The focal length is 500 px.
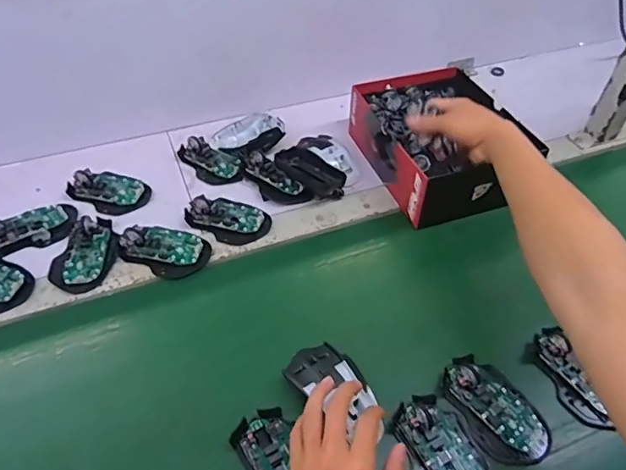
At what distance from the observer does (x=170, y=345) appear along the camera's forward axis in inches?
22.84

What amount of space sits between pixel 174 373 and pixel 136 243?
17.2cm

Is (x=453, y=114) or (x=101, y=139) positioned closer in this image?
(x=453, y=114)

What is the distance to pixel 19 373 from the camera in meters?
0.52

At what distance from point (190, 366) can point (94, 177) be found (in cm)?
32.4

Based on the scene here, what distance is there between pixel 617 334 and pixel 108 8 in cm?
78.9

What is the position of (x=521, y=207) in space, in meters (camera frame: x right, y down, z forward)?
(0.212, -0.028, 0.507)

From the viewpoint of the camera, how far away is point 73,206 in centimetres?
68.9

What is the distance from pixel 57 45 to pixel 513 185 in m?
0.67

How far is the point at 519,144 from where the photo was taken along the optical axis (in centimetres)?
53.7

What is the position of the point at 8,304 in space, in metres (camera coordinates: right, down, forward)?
(-0.352, 0.080, 0.581)

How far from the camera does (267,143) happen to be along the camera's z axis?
755mm

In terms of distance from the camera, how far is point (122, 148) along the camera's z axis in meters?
0.78

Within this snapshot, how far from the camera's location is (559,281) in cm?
43.7

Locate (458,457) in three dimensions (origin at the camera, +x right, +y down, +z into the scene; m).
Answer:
(0.137, 0.210, 0.469)

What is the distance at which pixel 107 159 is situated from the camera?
0.76 metres

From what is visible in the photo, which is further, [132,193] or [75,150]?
[75,150]

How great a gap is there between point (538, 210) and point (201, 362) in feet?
1.31

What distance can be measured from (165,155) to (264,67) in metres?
0.28

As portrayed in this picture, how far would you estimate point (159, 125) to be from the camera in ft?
2.85

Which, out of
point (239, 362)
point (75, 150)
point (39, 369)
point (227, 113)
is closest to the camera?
point (39, 369)

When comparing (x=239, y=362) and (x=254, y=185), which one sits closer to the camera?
(x=239, y=362)

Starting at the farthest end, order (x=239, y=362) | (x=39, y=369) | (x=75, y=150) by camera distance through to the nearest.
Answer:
(x=75, y=150), (x=239, y=362), (x=39, y=369)
